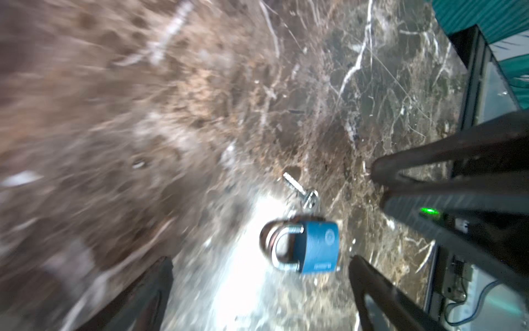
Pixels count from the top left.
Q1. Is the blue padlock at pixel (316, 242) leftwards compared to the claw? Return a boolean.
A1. False

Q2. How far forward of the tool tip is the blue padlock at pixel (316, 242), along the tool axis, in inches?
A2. About 1.6 in.

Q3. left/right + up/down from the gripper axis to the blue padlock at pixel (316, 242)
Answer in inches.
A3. Right 1.8 in, down 1.2 in.

